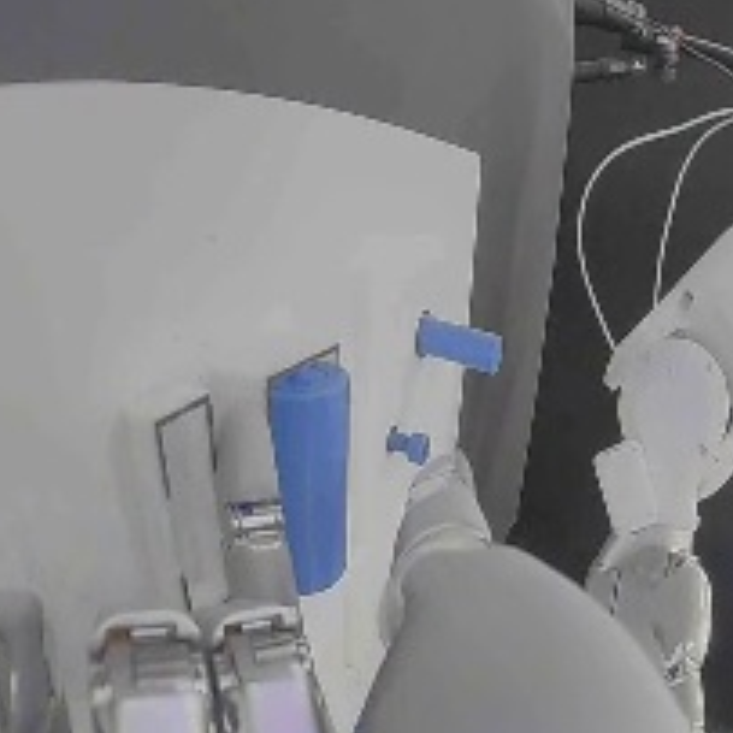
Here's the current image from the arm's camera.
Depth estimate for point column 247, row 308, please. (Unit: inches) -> 6.0 inches
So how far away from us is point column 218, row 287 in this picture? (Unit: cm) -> 14.1 centimeters
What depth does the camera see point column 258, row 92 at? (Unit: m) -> 0.150 meters
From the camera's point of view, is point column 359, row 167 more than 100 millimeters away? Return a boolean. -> True
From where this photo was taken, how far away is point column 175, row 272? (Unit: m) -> 0.128 meters
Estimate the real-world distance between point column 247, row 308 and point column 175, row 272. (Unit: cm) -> 3.0 centimeters
